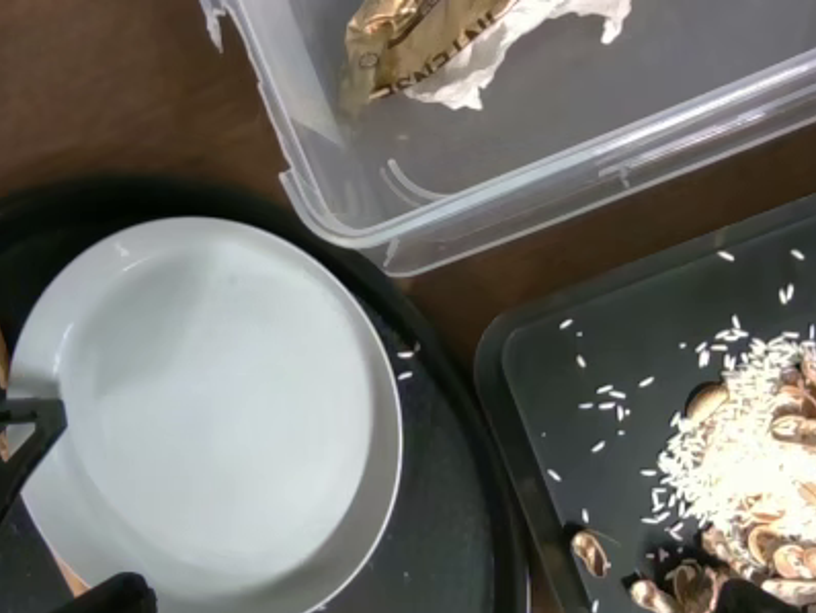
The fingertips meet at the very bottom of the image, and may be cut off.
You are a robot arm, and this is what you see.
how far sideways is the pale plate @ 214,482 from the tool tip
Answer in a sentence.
The side-to-side move that centers the gripper on the pale plate @ 214,482 is 0.102 meters left.
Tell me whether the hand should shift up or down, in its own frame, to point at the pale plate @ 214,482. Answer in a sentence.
To aim directly at the pale plate @ 214,482, the end effector must shift, in its own frame, down.
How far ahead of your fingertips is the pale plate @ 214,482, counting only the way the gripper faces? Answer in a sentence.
The gripper's remaining advance to be level with the pale plate @ 214,482 is 0.190 meters.
